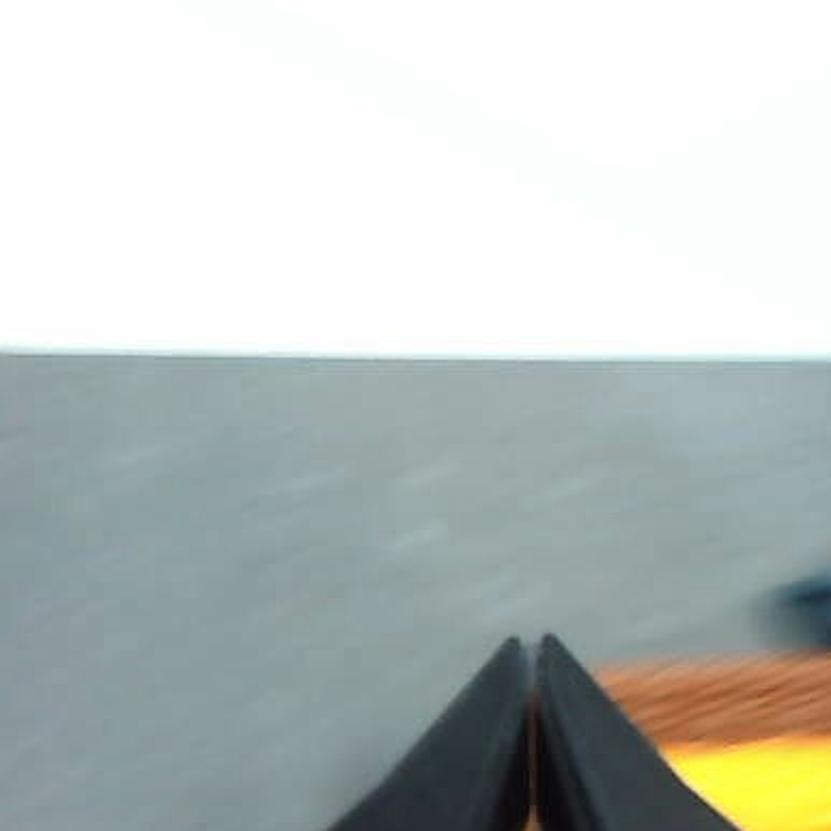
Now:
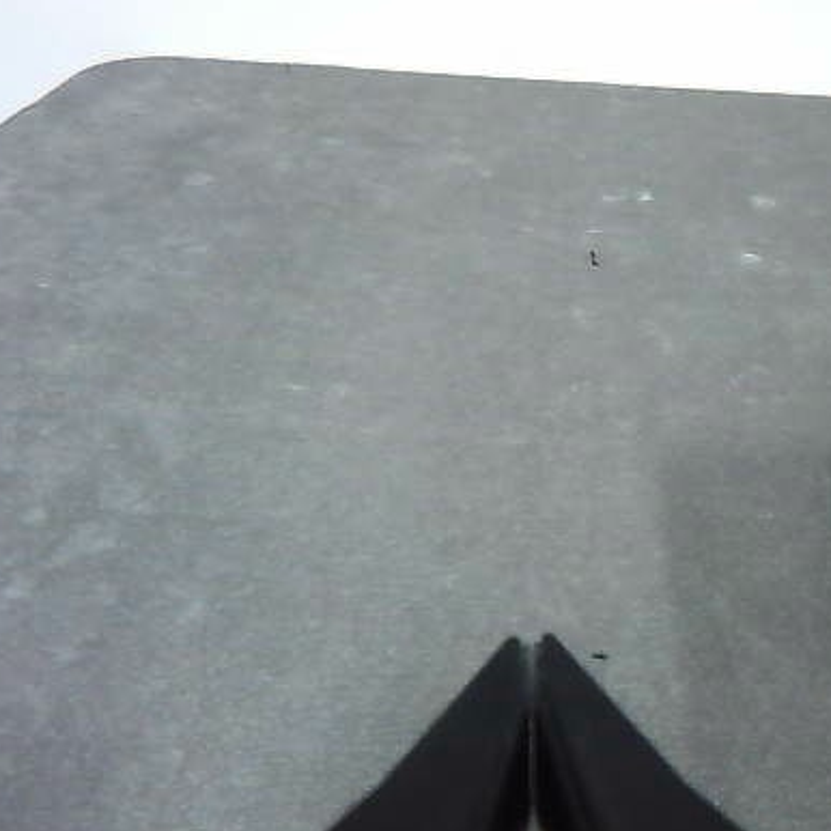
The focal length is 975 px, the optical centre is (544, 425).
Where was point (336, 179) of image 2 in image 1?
[2, 487]
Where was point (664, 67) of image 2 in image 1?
[334, 334]
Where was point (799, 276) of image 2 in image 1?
[446, 553]
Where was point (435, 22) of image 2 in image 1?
[108, 305]
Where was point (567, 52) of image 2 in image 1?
[241, 325]
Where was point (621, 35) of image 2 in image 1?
[291, 309]
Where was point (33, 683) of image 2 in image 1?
out of view
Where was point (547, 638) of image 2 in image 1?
on the gripper
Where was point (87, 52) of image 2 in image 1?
out of view
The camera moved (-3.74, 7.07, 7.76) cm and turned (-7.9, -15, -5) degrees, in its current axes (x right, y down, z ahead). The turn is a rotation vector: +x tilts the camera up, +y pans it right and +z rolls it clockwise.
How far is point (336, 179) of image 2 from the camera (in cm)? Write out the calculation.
Same point in image 1: (2, 487)
Lens distortion: small
With the camera's turn undone = (2, 487) rotated by (7.9, 15, 5) degrees = (301, 320)
Shift in y = 320 − 179 = 141 px
Pixels from centre = 320 − 425 = -105 px
Depth = (focal length × move down − pixels from centre × move ahead) / shift = (975 × 7.07 − (-105) × 7.76) / 141 = (6893.25 − (-814.8)) / 141 = 7708.05 / 141 = 54.7 cm
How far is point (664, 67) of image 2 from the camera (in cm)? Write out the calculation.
Same point in image 1: (334, 334)
Lens distortion: small
With the camera's turn undone = (334, 334) rotated by (7.9, 15, 5) degrees = (605, 191)
Shift in y = 191 − 67 = 124 px
Pixels from centre = 191 − 425 = -234 px
Depth = (focal length × move down − pixels from centre × move ahead) / shift = (975 × 7.07 − (-234) × 7.76) / 124 = (6893.25 − (-1815.84)) / 124 = 8709.09 / 124 = 70.2 cm
